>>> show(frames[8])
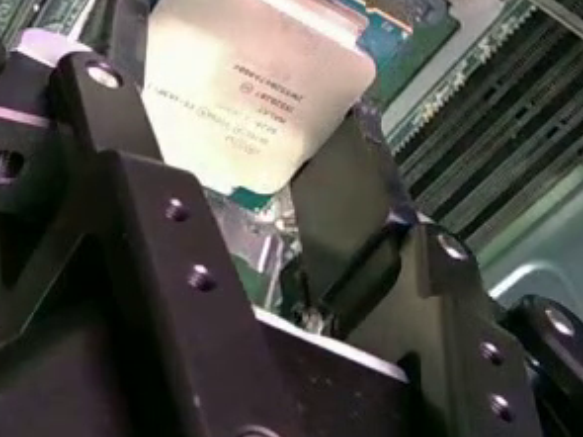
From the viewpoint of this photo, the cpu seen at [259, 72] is 5.7 in away.
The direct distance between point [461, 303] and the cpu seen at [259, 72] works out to 2.3 in.
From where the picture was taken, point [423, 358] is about 4.0 in away.
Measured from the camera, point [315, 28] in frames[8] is 5.5 in away.
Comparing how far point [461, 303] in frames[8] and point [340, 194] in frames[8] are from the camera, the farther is point [340, 194] in frames[8].
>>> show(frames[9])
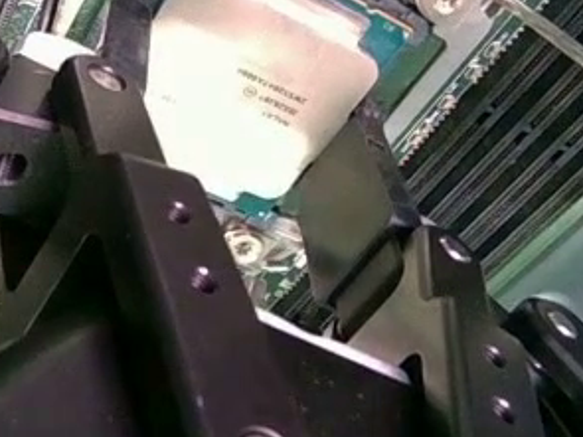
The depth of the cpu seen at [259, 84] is 5.7 in.
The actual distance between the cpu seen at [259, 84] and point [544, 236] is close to 3.3 in.
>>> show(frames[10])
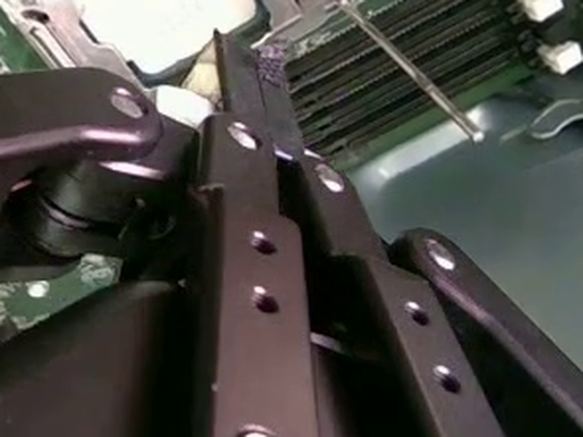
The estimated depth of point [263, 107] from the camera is 5.4 in.
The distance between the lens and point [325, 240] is 4.3 in.
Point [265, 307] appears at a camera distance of 3.4 in.
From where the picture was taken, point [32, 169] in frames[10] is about 3.7 in away.
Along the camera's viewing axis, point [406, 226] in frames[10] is 9.7 in out.
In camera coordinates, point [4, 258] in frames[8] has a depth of 4.0 in.
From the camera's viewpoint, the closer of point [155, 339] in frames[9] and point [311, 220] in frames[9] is point [155, 339] in frames[9].
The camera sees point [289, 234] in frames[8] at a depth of 8.1 in.
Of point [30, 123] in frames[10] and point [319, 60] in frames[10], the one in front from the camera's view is point [30, 123] in frames[10].
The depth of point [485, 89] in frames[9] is 6.4 in.
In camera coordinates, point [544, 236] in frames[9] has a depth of 7.5 in.
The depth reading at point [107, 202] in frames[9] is 3.3 in.
